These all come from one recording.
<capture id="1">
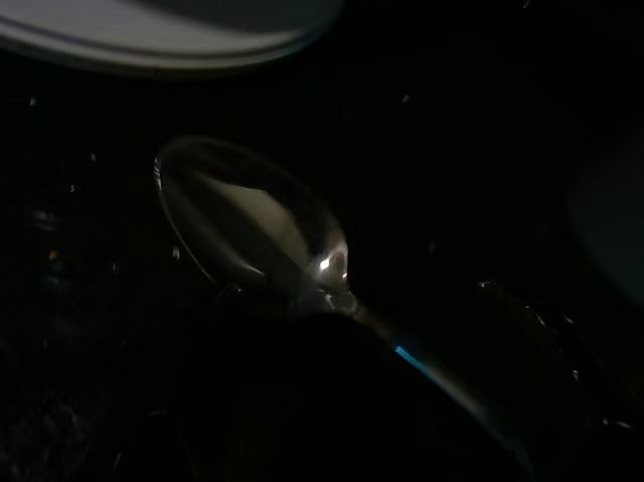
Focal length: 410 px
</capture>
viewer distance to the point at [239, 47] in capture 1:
15.9 centimeters
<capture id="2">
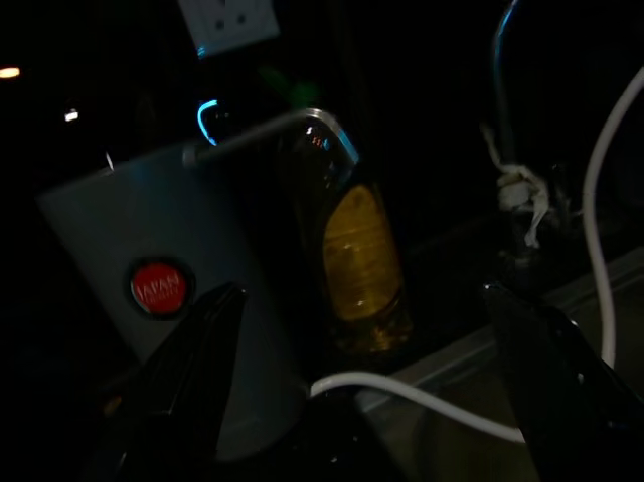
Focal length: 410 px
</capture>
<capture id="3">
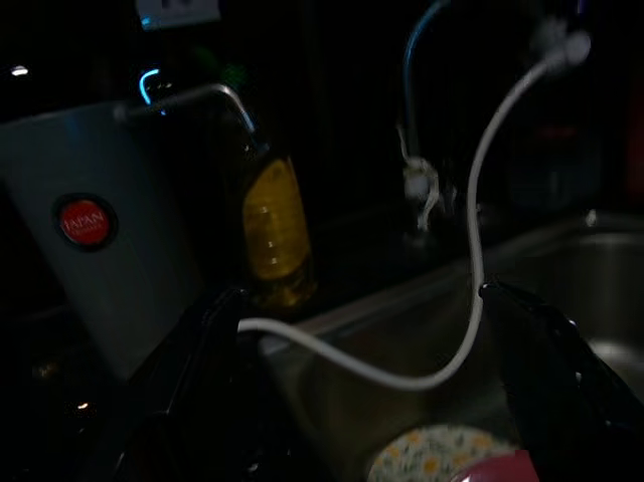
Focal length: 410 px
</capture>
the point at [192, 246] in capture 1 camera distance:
10.6 centimeters
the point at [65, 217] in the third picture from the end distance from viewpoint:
12.0 centimeters
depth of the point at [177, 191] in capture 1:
10.9 centimeters
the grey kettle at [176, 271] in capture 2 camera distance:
26.1 centimeters
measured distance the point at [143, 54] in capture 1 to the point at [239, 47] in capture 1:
3.6 centimeters
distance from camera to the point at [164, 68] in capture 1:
14.9 centimeters
